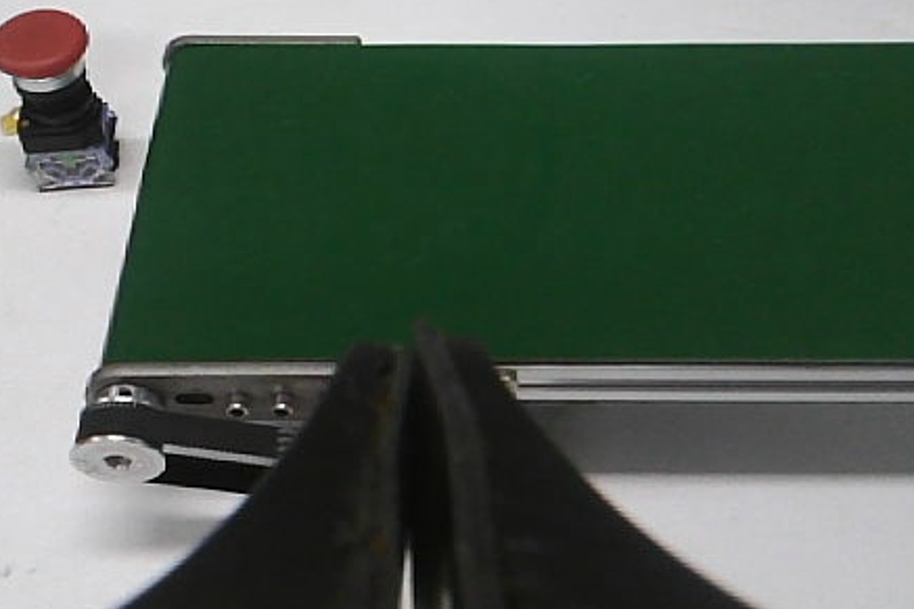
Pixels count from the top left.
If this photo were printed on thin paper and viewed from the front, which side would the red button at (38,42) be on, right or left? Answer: Left.
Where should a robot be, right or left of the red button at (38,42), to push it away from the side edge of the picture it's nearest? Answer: Left.
